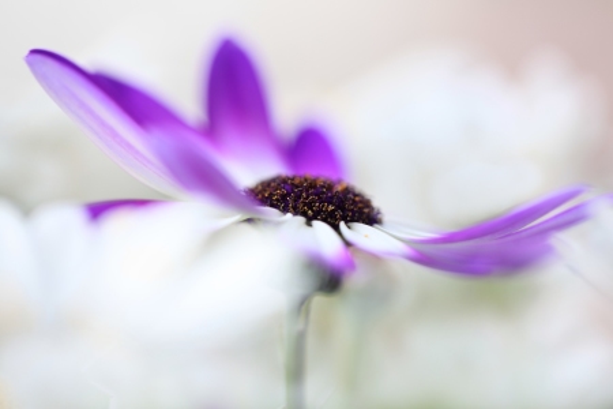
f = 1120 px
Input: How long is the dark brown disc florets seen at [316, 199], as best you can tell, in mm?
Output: 13 millimetres, roughly.
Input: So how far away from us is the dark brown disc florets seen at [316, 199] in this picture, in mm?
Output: Approximately 105 millimetres.
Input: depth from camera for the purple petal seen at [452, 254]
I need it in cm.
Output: Maybe 9.0 centimetres.
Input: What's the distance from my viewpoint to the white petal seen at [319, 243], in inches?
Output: Approximately 3.6 inches.
